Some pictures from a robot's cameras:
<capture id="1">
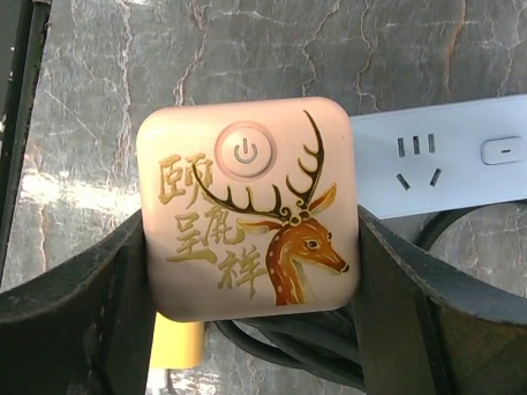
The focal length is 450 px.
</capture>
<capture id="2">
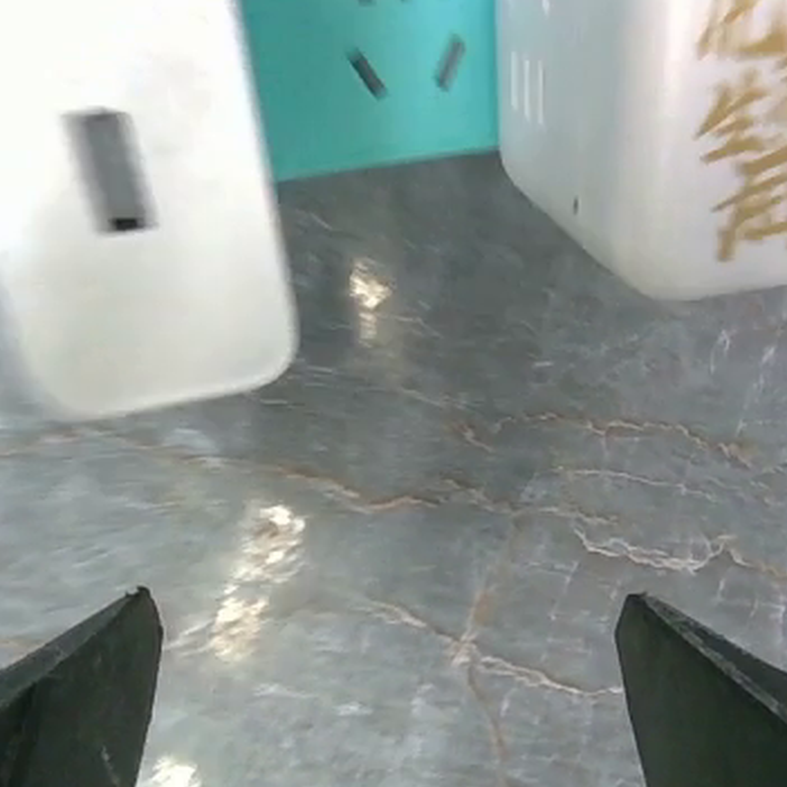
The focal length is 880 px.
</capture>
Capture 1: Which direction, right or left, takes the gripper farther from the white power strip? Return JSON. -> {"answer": "left"}
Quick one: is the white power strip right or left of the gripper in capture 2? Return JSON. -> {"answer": "left"}
